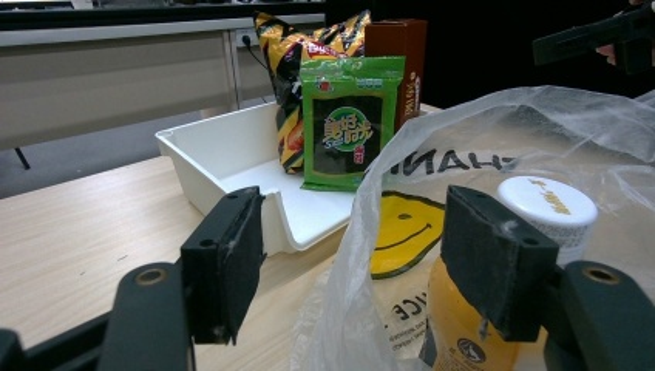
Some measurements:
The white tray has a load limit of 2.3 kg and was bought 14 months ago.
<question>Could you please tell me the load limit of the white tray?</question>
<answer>2.3 kg</answer>
<question>Looking at this photo, what's the depth of the surface at <513, 302>? In millimeters, please. Digits only.</question>
<answer>70</answer>
<question>For this image, determine the depth of the bottle @ <462, 326>. In millimeters, please. Digits only.</question>
<answer>126</answer>
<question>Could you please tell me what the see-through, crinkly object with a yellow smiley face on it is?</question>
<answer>A plastic bag</answer>
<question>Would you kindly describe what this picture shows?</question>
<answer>A black two-fingered gripper is over a light wooden table, near a clear plastic bag with a white-capped bottle in it, while a white tray behind holds a green packet, a black and orange bag and a brown box.</answer>
<question>depth from camera for the plastic bag @ <495, 132>
In millimeters, please. Digits only.</question>
<answer>262</answer>
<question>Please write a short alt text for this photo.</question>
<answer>A robot gripper reaches toward a clear plastic bag holding a bottle, with a white tray of packaged goods behind it.</answer>
